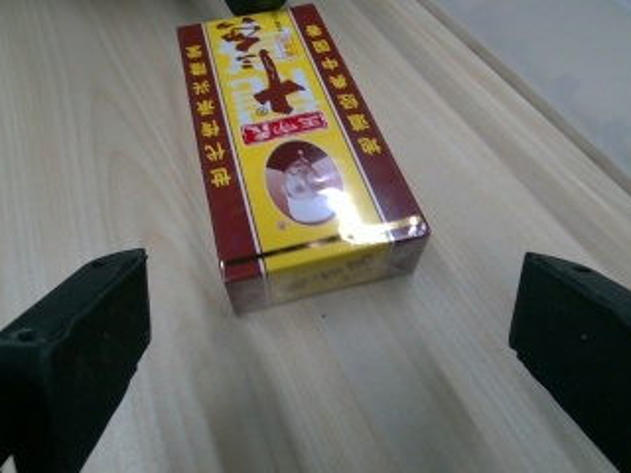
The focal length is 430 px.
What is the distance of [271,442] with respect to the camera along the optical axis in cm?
11.4

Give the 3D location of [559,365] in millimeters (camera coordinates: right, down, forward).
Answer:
(46, 24, 84)

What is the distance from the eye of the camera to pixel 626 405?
0.231 ft

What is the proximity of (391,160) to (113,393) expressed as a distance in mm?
95

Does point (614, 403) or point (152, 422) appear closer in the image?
point (614, 403)

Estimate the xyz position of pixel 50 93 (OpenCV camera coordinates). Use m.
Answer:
(-0.120, -0.065, 0.185)

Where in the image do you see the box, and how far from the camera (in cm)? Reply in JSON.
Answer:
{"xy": [298, 148], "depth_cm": 13.1}

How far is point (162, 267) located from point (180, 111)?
0.07m

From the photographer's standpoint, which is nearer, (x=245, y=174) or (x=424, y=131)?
(x=245, y=174)

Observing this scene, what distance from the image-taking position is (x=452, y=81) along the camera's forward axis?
186 mm

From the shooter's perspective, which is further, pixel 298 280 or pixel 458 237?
pixel 458 237

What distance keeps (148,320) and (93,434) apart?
0.081 feet

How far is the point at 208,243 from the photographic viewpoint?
0.478 ft

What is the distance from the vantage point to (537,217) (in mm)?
151

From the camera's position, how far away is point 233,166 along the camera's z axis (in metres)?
0.13

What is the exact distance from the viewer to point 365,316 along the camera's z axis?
133 millimetres

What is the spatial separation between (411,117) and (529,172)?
0.05m

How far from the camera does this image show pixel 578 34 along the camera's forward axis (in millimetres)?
145
